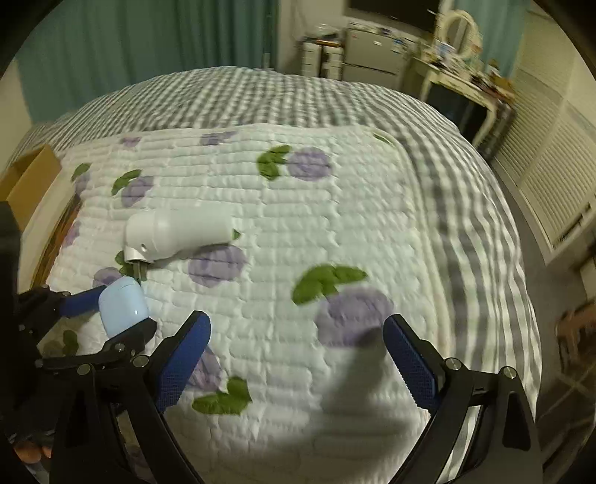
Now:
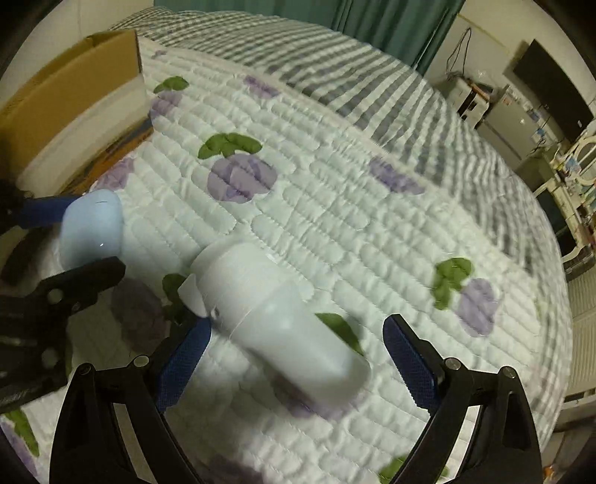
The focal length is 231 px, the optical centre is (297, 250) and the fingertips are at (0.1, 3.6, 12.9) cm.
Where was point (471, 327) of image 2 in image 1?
[310, 176]
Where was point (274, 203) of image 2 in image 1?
[156, 189]
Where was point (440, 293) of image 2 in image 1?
[270, 172]
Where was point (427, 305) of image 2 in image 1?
[264, 183]
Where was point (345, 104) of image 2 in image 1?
[179, 120]
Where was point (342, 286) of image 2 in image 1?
[204, 203]
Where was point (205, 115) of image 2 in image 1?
[107, 173]
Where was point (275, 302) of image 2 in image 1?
[158, 217]
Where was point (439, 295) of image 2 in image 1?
[269, 173]
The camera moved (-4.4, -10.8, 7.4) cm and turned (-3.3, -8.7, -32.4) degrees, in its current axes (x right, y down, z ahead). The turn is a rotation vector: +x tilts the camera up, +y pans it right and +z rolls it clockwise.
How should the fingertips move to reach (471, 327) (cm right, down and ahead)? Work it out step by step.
In image 1: (310, 176)
Lens distortion: too large to triangulate
Depth by eye ≈ 12.0 cm
Right of the camera ≈ 12.2 cm
Down from the camera ≈ 5.4 cm
From the fingertips = (right, down, depth) - fingertips = (12.2, 5.4, 12.0) - (0.1, 3.6, 12.9) = (12.1, 1.8, -0.9) cm
Is that point where the fingertips would close? no
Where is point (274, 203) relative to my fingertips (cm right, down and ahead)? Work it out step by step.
In image 1: (156, 189)
Lens distortion: too large to triangulate
Depth by eye ≈ 14.4 cm
Right of the camera = (x - centre x) · depth / focal length = (274 - 297) · 14.4 / 231 = -1.4 cm
Down from the camera = (y - centre y) · depth / focal length = (203 - 250) · 14.4 / 231 = -2.9 cm
From the fingertips = (right, down, depth) - fingertips = (-1.4, -2.9, 14.4) - (0.1, 3.6, 12.9) = (-1.5, -6.5, 1.5) cm
Is that point where the fingertips would close? no
